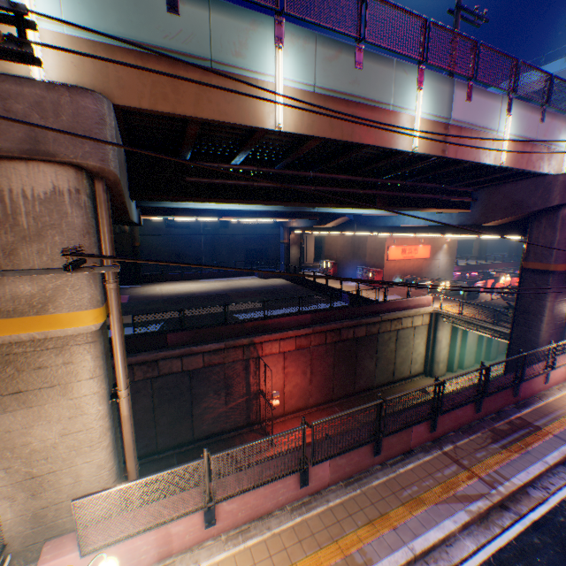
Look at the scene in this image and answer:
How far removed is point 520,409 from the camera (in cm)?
1077

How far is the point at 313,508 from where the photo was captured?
22.8 feet

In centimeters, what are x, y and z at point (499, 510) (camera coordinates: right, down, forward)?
(544, 573, 712)

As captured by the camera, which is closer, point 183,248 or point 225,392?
point 225,392

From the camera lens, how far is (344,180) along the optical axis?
12695mm

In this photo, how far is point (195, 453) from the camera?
648 inches

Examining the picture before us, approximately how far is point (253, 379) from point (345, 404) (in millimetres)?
7696

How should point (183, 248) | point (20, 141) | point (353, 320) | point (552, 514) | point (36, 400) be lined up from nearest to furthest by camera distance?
point (20, 141) → point (36, 400) → point (552, 514) → point (353, 320) → point (183, 248)

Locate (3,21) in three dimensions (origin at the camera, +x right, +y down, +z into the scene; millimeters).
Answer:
(-3495, -3274, 3545)

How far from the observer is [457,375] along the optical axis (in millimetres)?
8836

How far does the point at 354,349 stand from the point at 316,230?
17663 mm

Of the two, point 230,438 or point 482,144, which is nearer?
point 482,144

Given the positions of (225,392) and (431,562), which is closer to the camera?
(431,562)

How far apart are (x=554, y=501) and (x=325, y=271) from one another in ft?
114

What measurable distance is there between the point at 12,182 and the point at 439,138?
39.2 ft

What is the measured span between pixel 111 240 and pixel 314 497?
26.0 ft

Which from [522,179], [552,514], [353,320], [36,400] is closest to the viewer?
[36,400]

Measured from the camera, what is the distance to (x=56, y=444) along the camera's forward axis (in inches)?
236

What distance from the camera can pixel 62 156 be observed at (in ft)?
16.8

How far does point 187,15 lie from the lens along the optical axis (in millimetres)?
6227

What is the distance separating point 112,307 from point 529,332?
62.5 feet

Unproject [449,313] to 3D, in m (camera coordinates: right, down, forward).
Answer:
(13.47, 2.46, 22.86)

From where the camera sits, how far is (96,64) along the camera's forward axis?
5750 millimetres
